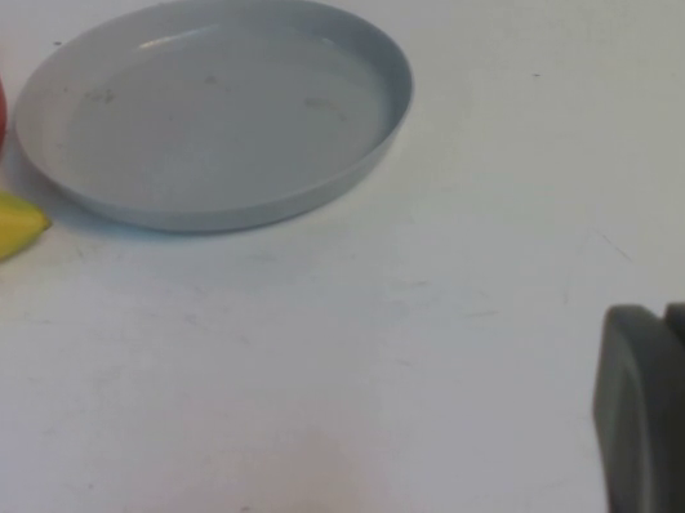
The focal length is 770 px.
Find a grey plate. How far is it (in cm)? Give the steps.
Pixel: (213, 112)
Endpoints: (17, 137), (412, 93)
Size in the image = √((412 − 17)² + (137 − 93)²) = 397 px
Real size ≈ 18.1 cm
Distance = focal length × real size ÷ size in the image = 770 × 18.1 ÷ 397 = 35.1 cm
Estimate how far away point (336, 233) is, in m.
0.32
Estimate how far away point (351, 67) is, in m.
0.41
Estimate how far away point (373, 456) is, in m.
0.24
